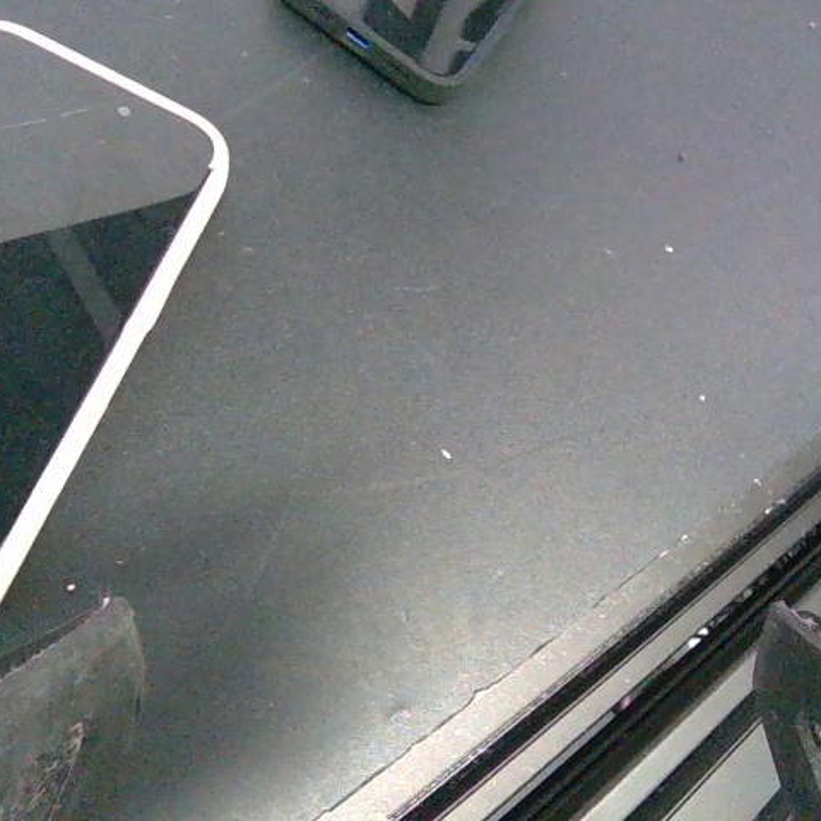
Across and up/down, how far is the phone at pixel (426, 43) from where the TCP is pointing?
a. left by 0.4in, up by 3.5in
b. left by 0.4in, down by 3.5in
a. left by 0.4in, up by 3.5in
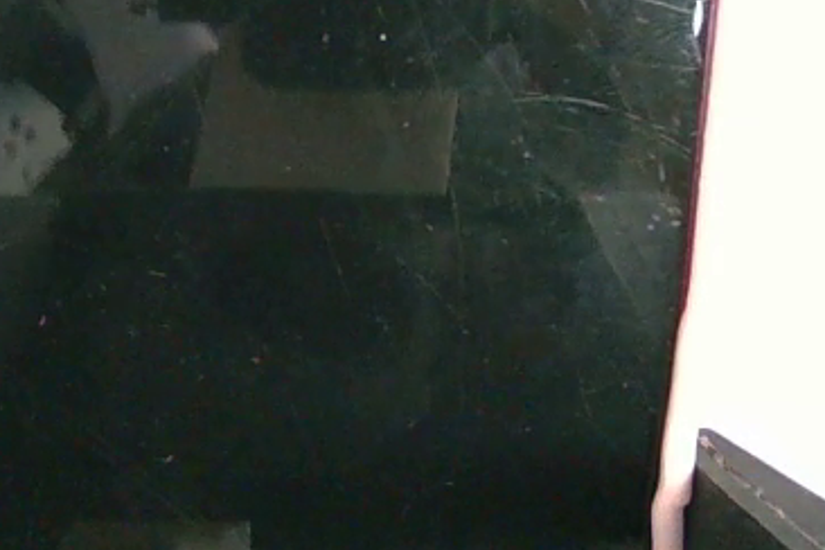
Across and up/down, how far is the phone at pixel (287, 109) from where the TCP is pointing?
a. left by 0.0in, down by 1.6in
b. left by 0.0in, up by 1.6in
b. left by 0.0in, up by 1.6in
